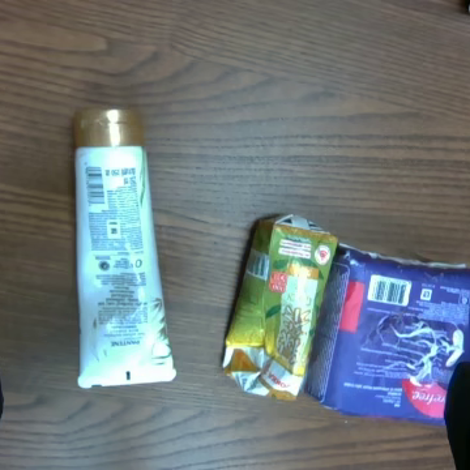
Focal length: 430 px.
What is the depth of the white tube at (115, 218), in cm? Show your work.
True span ≈ 20.9 cm
Opposite edges: (108, 110), (127, 383)
Apparent span = √((127 − 108)² + (383 − 110)²) = 274 px
Distance = focal length × true span ÷ apparent span = 430 × 20.9 ÷ 274 = 32.8 cm
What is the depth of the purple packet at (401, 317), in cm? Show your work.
True span ≈ 12.2 cm
Opposite edges: (384, 417), (412, 262)
Apparent span = √((412 − 384)² + (417 − 262)²) = 158 px
Distance = focal length × true span ÷ apparent span = 430 × 12.2 ÷ 158 = 33.2 cm
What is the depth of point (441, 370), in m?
0.323
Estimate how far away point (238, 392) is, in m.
0.364
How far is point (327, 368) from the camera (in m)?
0.322
